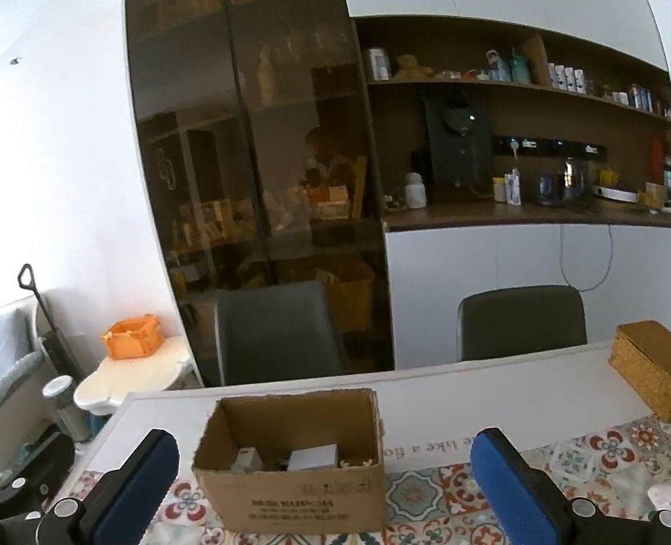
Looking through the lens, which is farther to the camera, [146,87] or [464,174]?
[464,174]

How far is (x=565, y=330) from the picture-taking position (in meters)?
0.75

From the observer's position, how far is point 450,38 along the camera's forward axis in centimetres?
122.8

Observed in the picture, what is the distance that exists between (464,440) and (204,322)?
115.4cm

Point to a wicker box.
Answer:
(663, 370)

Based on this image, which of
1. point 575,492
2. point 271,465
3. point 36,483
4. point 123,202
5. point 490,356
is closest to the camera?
point 36,483

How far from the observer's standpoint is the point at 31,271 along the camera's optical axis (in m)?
1.41

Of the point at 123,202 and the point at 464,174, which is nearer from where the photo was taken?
the point at 464,174

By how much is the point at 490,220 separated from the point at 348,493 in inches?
39.20

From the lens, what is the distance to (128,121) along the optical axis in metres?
1.46

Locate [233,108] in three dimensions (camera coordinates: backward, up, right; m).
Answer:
(-1.124, 0.589, -0.347)

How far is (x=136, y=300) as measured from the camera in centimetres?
169.3

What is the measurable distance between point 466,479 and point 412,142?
1.30m

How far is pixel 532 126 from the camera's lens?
1344 mm

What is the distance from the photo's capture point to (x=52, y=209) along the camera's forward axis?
5.123ft

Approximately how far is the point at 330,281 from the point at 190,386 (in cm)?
78.5

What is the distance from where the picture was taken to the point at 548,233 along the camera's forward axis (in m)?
1.08

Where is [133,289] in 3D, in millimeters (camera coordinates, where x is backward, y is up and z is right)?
(-1679, -57, -1071)
